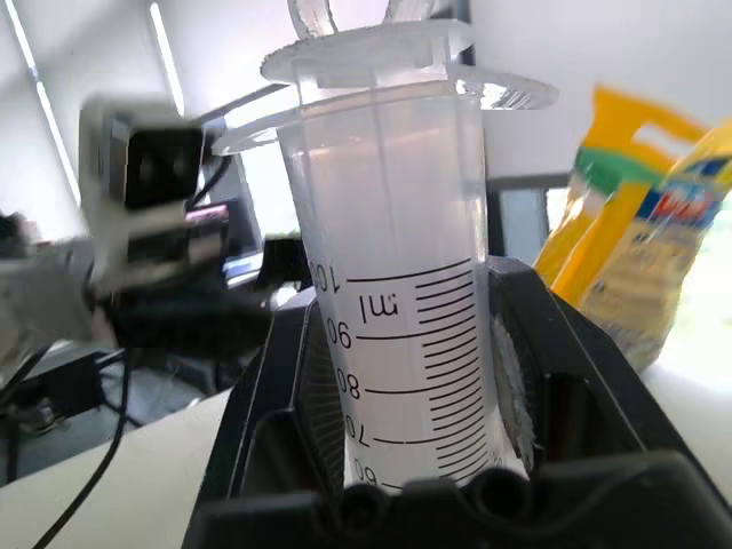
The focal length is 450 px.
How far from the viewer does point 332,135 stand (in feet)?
0.235

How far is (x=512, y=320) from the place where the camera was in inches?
2.81

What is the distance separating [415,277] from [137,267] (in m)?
0.171

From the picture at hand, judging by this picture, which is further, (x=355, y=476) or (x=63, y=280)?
(x=63, y=280)

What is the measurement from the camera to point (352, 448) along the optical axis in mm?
90

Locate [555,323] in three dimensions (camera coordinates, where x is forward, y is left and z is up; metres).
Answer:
(0.068, -0.030, -0.007)

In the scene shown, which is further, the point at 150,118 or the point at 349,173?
the point at 150,118

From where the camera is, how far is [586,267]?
341 millimetres

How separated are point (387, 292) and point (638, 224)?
0.324m

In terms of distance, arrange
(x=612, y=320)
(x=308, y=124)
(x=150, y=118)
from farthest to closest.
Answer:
(x=612, y=320) > (x=150, y=118) > (x=308, y=124)

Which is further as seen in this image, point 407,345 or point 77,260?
point 77,260

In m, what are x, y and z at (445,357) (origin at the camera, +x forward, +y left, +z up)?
(0.080, -0.015, -0.015)

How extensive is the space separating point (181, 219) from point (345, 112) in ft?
0.522

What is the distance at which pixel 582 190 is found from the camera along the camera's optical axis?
0.334m

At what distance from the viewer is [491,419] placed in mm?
90

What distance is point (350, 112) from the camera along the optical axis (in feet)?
0.229

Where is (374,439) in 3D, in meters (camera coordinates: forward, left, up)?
(0.087, -0.003, -0.032)

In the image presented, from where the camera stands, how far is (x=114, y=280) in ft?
0.669

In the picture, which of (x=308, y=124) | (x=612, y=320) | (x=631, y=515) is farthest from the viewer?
(x=612, y=320)

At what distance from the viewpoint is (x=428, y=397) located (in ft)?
0.268

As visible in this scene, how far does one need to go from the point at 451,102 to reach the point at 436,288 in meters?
0.030
